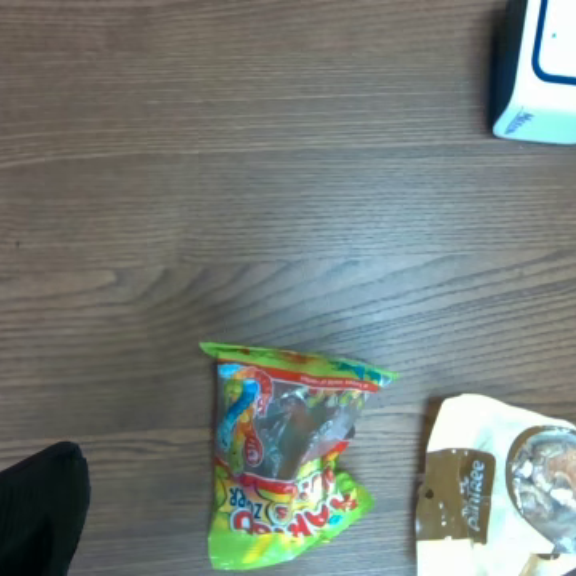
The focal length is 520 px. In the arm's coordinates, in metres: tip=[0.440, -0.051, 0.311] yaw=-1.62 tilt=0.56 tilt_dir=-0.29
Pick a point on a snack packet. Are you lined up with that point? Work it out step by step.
Snack packet: pixel (293, 394)
Where the gripper would land: (294, 367)
Offset right in the image ≈ 0.000 m
Offset up in the image ≈ -0.018 m
Image right, in the arm's axes = (cos(yaw), sin(yaw)) = (cos(-1.62), sin(-1.62)) = (-0.049, -0.999)
Image up, in the arm's axes = (-sin(yaw), cos(yaw)) = (0.999, -0.049)
Move = offset right × image right + offset up × image up = 0.000 × (-0.049, -0.999) + (-0.018) × (0.999, -0.049) = (-0.018, 0.001) m
Target = tip + move = (0.440, -0.051) + (-0.018, 0.001) = (0.422, -0.050) m
Length of the move = √((-0.018)² + 0.001²) = 0.018 m
Lined up (within 0.02 m)? 0.018 < 0.02, so yes
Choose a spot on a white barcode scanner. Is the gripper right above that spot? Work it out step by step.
White barcode scanner: pixel (567, 39)
Where the gripper would land: (294, 367)
Offset right in the image ≈ 0.191 m
Offset up in the image ≈ 0.240 m
Image right, in the arm's axes = (cos(yaw), sin(yaw)) = (cos(-1.62), sin(-1.62)) = (-0.049, -0.999)
Image up, in the arm's axes = (-sin(yaw), cos(yaw)) = (0.999, -0.049)
Move = offset right × image right + offset up × image up = 0.191 × (-0.049, -0.999) + 0.240 × (0.999, -0.049) = (0.230, -0.203) m
Target = tip + move = (0.440, -0.051) + (0.230, -0.203) = (0.670, -0.254) m
Length of the move = √(0.230² + (-0.203)²) = 0.307 m
Lined up (within 0.02 m)? 0.307 ≥ 0.02, so no
